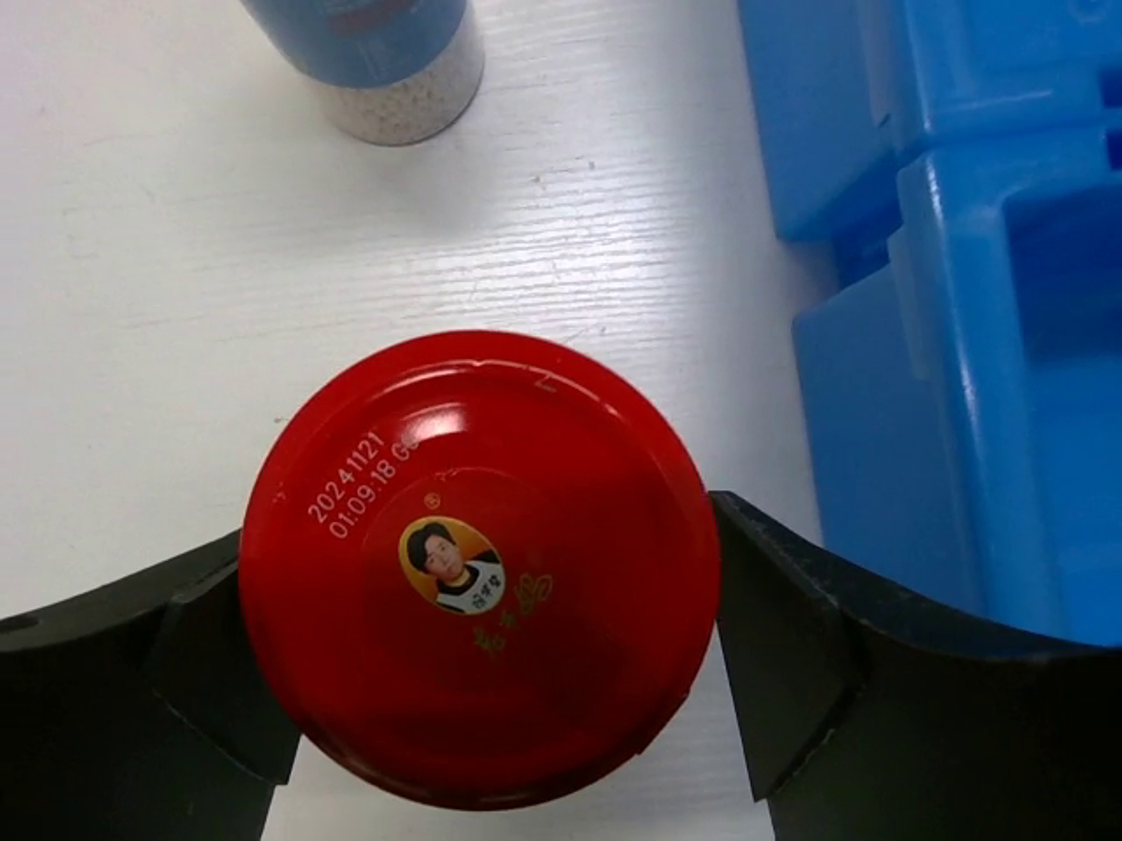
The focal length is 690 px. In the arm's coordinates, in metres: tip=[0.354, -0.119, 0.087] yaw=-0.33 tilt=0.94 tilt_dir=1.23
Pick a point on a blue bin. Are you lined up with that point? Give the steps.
Blue bin: at (959, 372)
Going straight down, the gripper lands at: (523, 504)
Gap right in the image ~ 0.074 m
Gap up in the image ~ 0.024 m
Image right, in the arm's axes = (cos(yaw), sin(yaw)) = (cos(-0.33), sin(-0.33)) = (0.946, -0.324)
Image up, in the arm's axes = (-sin(yaw), cos(yaw)) = (0.324, 0.946)
Move = gap right * image right + gap up * image up = 0.074 * (0.946, -0.324) + 0.024 * (0.324, 0.946) = (0.078, -0.001) m
Target = tip + move = (0.354, -0.119) + (0.078, -0.001) = (0.432, -0.120) m
Distance to move = sqrt(0.078**2 + (-0.001)**2) = 0.078 m
Lined up (within 0.02 m)? 0.078 >= 0.02, so no
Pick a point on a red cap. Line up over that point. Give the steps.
Red cap: at (481, 568)
Going straight down, the gripper lands at: (523, 504)
Gap right in the image ~ -0.003 m
Gap up in the image ~ -0.005 m
Image right, in the arm's axes = (cos(yaw), sin(yaw)) = (cos(-0.33), sin(-0.33)) = (0.946, -0.324)
Image up, in the arm's axes = (-sin(yaw), cos(yaw)) = (0.324, 0.946)
Move = gap right * image right + gap up * image up = -0.003 * (0.946, -0.324) + (-0.005) * (0.324, 0.946) = (-0.004, -0.004) m
Target = tip + move = (0.354, -0.119) + (-0.004, -0.004) = (0.350, -0.123) m
Distance to move = sqrt((-0.004)**2 + (-0.004)**2) = 0.006 m
Lined up to begin with (within 0.02 m)? 0.006 < 0.02, so yes
